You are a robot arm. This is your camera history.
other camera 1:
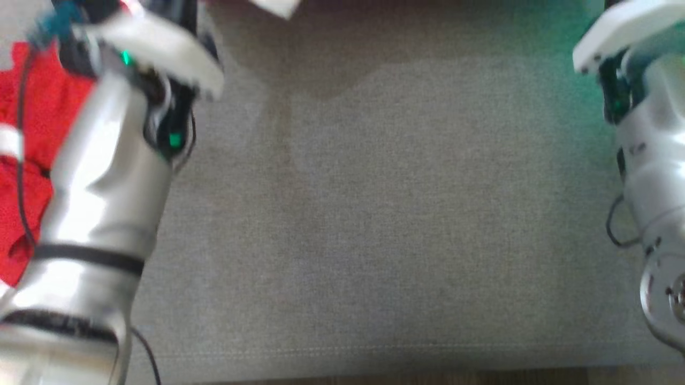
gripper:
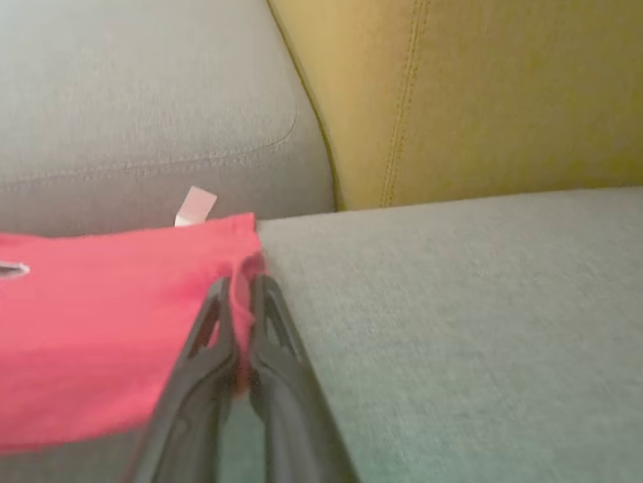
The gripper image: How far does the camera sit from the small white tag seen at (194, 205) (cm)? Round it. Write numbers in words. thirty-nine centimetres
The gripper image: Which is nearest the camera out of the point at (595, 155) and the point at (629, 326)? the point at (629, 326)
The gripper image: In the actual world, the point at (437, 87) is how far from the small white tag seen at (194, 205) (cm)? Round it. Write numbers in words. twenty-two centimetres
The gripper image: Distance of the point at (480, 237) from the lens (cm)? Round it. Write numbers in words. twenty-seven centimetres
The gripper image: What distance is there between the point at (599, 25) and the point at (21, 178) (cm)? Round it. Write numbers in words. forty-five centimetres
